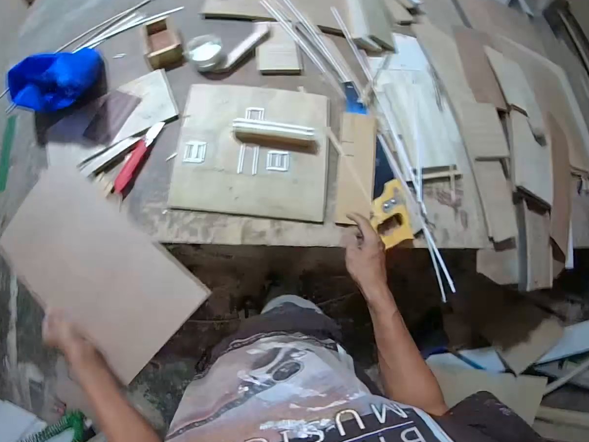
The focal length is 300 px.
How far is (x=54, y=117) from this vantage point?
0.58 m

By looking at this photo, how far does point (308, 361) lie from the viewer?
32.6 centimetres

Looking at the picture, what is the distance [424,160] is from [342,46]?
1.208 ft

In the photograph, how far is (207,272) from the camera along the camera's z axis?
126.4cm

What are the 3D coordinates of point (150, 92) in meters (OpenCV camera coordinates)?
(-0.346, -0.323, 0.631)

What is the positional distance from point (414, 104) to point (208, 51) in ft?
1.74

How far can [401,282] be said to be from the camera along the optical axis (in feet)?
4.85

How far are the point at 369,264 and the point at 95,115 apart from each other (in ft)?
2.33

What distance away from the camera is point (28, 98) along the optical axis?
45.4 centimetres

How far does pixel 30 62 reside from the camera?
1.420 ft

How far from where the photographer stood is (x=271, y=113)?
65.2cm

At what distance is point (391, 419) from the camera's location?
20.4 cm

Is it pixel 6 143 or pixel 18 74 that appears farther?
pixel 6 143

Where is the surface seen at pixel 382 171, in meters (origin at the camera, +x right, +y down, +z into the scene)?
(0.201, -0.111, 0.657)

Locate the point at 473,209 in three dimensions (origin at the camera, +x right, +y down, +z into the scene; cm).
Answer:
(47.8, -3.5, 70.0)

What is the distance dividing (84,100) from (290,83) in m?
0.54

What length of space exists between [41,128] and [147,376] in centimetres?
124.3

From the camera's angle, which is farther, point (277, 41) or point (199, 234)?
point (277, 41)

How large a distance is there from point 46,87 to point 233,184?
1.690 ft

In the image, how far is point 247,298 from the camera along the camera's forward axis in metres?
1.35
